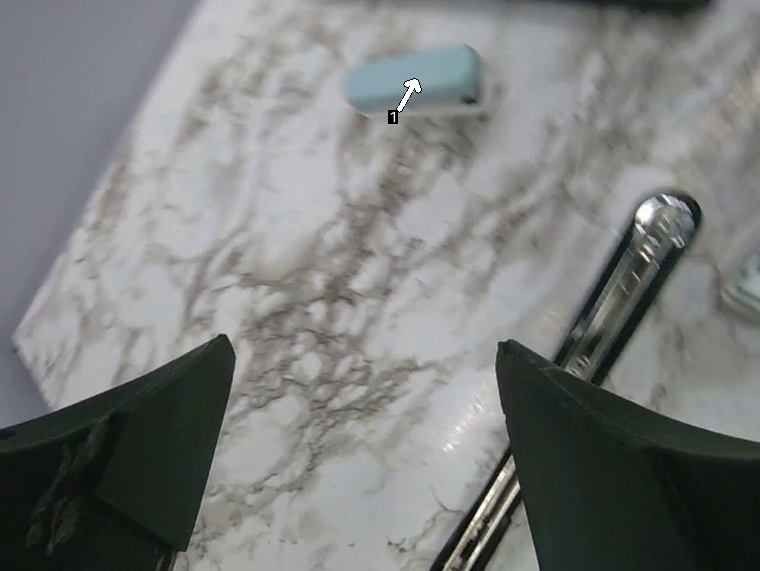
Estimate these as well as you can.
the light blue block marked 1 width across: 44 millimetres
